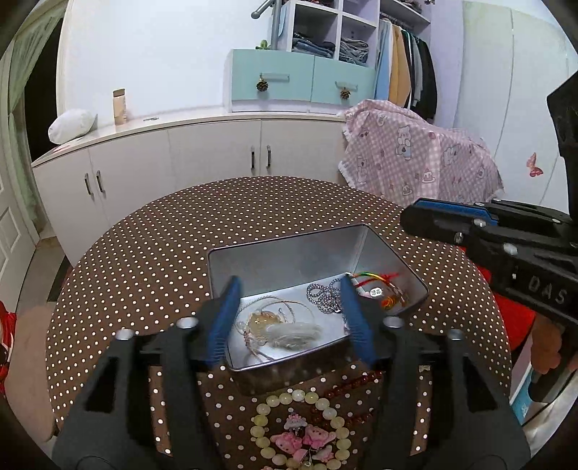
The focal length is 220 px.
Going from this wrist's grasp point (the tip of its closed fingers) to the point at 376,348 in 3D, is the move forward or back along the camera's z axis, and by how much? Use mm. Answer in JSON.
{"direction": "back", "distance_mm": 66}

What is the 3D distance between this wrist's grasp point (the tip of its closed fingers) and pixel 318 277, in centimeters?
9.3

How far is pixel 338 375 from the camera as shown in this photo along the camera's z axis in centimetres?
14.0

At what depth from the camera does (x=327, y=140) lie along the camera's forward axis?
0.961m

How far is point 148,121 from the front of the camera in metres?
0.767

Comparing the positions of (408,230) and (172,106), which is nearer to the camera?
(408,230)

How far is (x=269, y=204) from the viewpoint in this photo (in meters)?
0.344

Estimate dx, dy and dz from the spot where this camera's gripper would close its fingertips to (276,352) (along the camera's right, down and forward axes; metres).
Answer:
(-0.011, 0.065, 0.022)

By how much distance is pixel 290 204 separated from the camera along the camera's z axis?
13.71 inches

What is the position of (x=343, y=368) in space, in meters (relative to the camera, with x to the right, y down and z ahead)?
(0.042, 0.114, 0.146)

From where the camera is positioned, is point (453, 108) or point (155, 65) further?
point (453, 108)

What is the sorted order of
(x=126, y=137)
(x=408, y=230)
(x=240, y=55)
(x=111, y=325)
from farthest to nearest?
(x=240, y=55)
(x=126, y=137)
(x=111, y=325)
(x=408, y=230)

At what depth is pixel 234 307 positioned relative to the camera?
97 mm

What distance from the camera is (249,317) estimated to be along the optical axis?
0.576ft

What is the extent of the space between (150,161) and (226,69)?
1.855 ft

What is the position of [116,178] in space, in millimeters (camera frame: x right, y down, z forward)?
(-710, -186, 697)

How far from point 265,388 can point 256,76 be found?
987 millimetres

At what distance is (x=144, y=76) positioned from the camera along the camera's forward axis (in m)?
0.826

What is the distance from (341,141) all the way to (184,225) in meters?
0.893

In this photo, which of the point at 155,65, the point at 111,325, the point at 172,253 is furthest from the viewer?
the point at 155,65

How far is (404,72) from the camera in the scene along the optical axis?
2.868ft

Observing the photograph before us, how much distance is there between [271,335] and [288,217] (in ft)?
0.600

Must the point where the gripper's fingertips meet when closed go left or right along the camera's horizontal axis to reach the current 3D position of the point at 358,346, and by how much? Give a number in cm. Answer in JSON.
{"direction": "right", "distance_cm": 2.8}

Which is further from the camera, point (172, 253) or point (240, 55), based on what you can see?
point (240, 55)

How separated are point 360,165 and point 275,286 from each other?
3.104 ft

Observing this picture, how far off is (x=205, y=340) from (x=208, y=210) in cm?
27.1

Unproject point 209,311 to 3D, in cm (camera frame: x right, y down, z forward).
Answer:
(-3.4, 3.7, 8.6)
